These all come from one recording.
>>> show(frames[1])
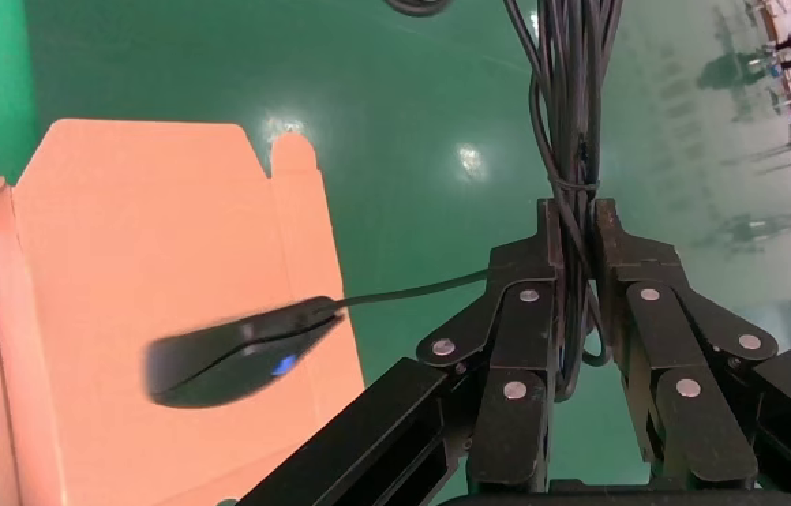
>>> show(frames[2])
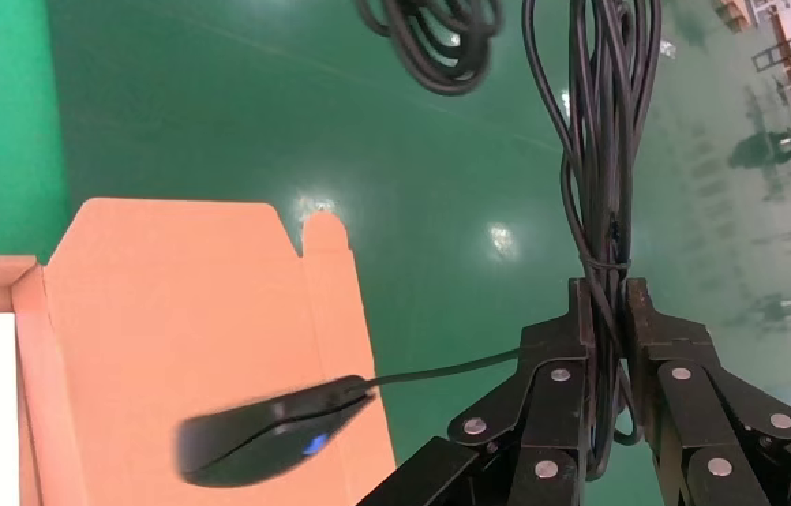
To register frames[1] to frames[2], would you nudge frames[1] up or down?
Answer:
Down
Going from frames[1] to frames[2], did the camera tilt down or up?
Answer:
Up
